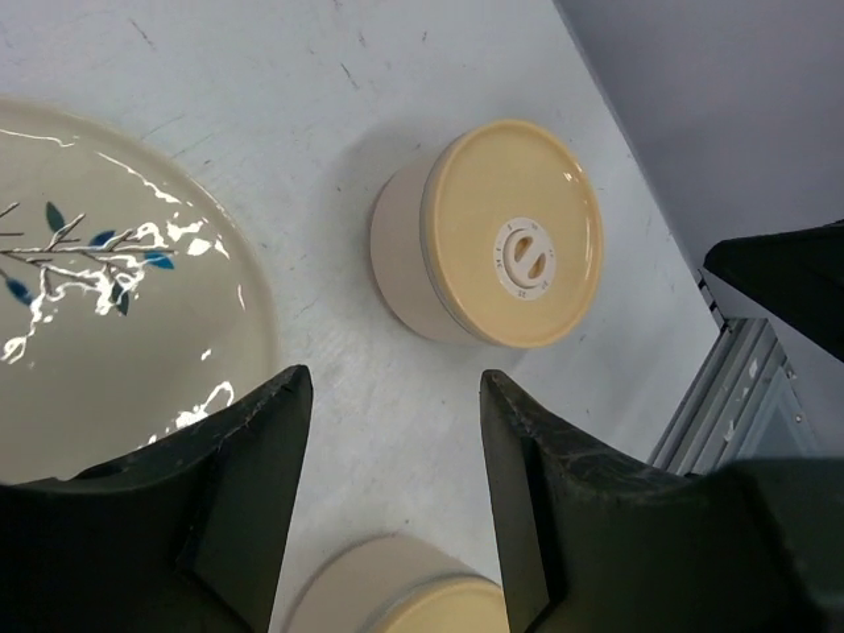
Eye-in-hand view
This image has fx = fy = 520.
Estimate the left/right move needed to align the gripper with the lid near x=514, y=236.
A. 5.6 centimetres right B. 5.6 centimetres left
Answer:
A
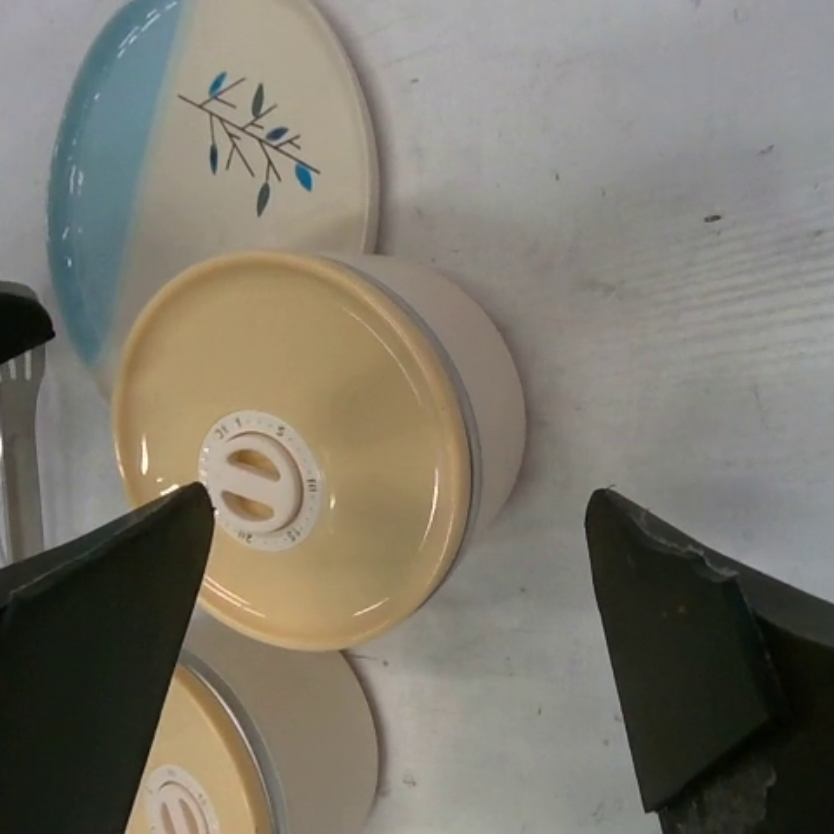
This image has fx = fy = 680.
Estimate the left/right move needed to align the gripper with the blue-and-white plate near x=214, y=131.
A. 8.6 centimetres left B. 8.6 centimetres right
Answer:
A
